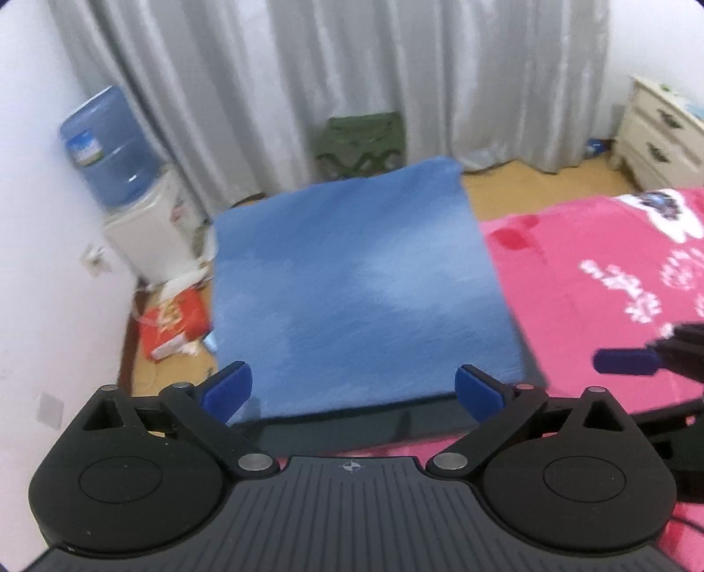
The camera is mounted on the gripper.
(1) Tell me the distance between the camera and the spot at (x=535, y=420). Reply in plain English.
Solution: The range from the camera to the spot at (x=535, y=420) is 2.9 in.
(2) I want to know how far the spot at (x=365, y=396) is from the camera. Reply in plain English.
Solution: The spot at (x=365, y=396) lies at roughly 9.5 in from the camera.
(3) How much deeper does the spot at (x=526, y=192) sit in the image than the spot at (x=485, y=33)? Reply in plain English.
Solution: Measured from the camera, the spot at (x=526, y=192) sits behind the spot at (x=485, y=33) by 14.3 in.
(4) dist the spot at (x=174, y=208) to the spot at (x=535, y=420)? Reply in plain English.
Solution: The 3D distance between the spot at (x=174, y=208) and the spot at (x=535, y=420) comes to 50.5 in.
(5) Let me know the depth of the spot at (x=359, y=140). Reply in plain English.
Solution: Measured from the camera, the spot at (x=359, y=140) is 42.6 in away.
